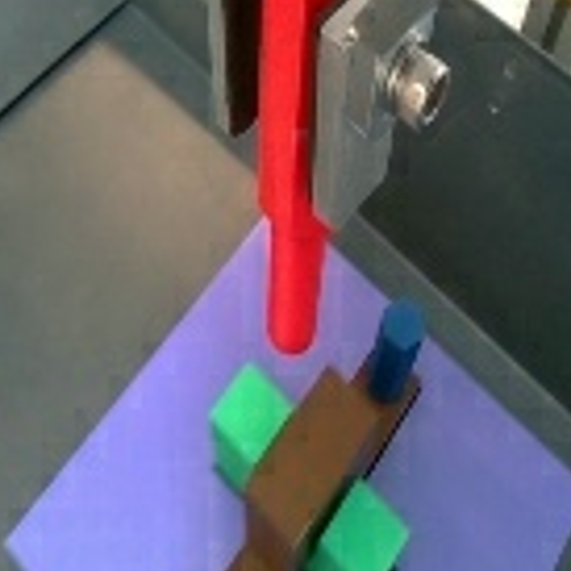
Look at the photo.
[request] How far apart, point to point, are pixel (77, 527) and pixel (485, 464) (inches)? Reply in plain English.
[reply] About 9.0 in.
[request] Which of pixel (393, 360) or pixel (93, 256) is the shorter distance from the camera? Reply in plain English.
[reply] pixel (393, 360)
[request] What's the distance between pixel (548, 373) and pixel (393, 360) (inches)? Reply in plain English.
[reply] 6.5 in or so.
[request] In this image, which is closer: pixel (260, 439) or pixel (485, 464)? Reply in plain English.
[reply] The nearer one is pixel (260, 439).
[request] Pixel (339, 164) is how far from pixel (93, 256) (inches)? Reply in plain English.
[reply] Somewhere around 14.9 in.
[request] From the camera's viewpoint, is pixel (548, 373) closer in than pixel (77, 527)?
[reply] Nope.
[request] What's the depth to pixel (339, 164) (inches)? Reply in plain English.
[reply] About 5.2 in.
